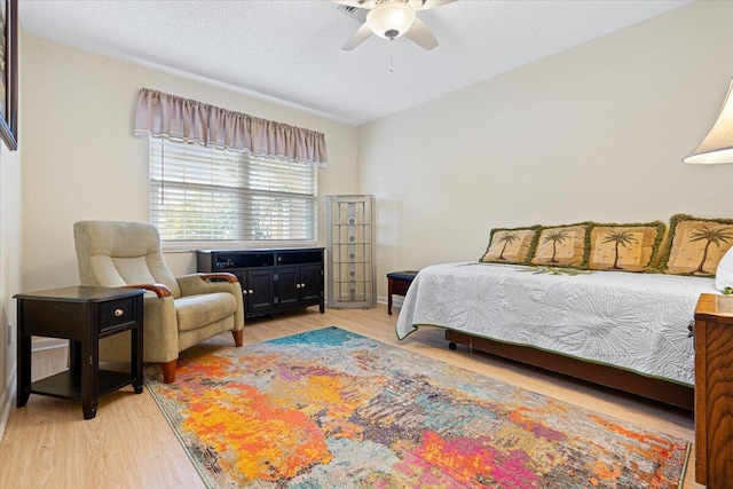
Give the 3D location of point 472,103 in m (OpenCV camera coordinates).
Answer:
(1.15, -1.53, 3.87)

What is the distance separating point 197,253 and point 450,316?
2594mm

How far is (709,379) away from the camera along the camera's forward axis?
44.6 inches

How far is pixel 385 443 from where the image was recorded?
1.56m

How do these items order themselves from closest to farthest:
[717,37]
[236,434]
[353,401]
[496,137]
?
1. [236,434]
2. [353,401]
3. [717,37]
4. [496,137]

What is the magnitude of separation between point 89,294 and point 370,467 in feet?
5.51

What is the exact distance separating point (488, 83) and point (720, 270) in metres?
2.66

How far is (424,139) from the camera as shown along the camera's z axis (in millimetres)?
4367

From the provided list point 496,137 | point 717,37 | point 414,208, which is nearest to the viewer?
point 717,37

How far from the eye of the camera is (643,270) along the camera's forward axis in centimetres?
249

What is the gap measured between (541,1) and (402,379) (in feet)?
8.93

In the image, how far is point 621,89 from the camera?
2855 millimetres

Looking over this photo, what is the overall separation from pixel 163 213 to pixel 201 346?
1.44 metres

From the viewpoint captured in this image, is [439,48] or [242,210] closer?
[439,48]

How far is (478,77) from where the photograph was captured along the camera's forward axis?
3680 millimetres

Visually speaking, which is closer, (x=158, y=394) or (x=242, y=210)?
(x=158, y=394)

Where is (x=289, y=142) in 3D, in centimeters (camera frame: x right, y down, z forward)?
(-95, -125, 436)

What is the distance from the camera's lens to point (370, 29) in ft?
7.54

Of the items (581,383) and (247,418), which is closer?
(247,418)

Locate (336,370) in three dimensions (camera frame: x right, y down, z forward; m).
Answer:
(-0.20, 0.85, 2.40)

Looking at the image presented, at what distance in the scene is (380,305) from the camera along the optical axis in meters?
4.69

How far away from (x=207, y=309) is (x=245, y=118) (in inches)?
94.3

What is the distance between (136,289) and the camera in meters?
2.13
